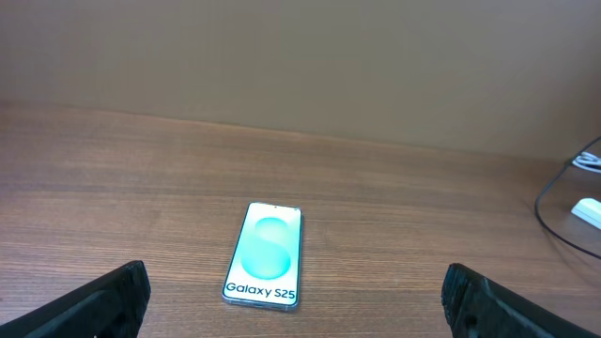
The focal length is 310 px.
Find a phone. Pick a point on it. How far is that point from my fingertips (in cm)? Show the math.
Where the fingertips would meet: pixel (297, 277), depth ≈ 9.5 cm
Phone: pixel (261, 280), depth ≈ 28.9 cm
Forward = object depth - fingertip depth = 28.9 - 9.5 = 19.4 cm
Right of the fingertips ≈ -3.6 cm
Down from the fingertips ≈ 7.1 cm
Distance = √(forward² + right² + down²) = √(19.4² + (-3.6)² + 7.1²) = 21.0 cm
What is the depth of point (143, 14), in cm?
49.9
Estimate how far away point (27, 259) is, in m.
0.275
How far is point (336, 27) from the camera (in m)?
0.539
